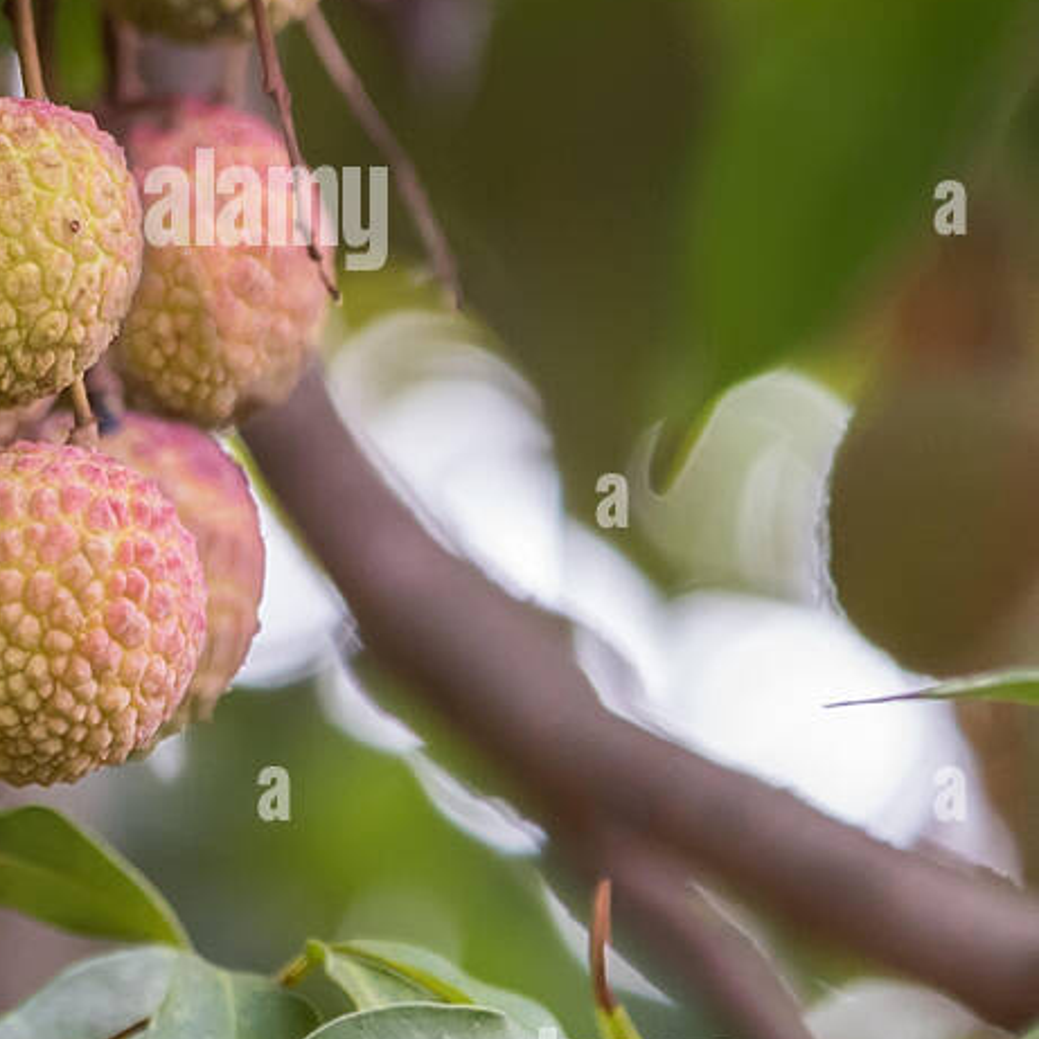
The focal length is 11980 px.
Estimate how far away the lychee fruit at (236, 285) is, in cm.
107.9
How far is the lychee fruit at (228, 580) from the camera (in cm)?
107.4
